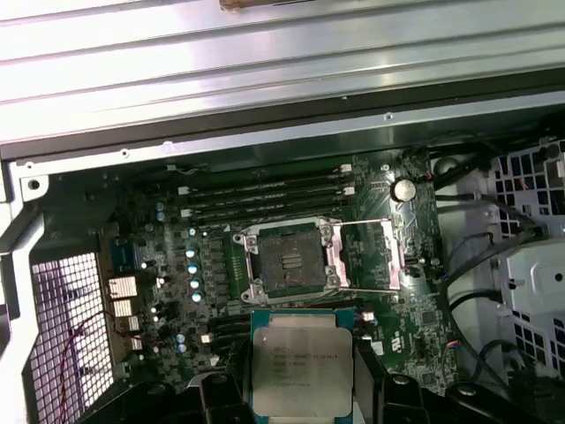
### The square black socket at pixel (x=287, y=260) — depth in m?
Around 0.329 m.

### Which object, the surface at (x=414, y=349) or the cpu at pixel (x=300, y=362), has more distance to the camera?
The surface at (x=414, y=349).

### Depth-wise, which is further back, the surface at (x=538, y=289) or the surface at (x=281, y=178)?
The surface at (x=281, y=178).

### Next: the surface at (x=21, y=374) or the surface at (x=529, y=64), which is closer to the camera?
The surface at (x=21, y=374).

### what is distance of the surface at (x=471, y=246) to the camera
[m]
Around 0.346 m.

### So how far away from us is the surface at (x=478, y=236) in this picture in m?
Around 0.345 m.

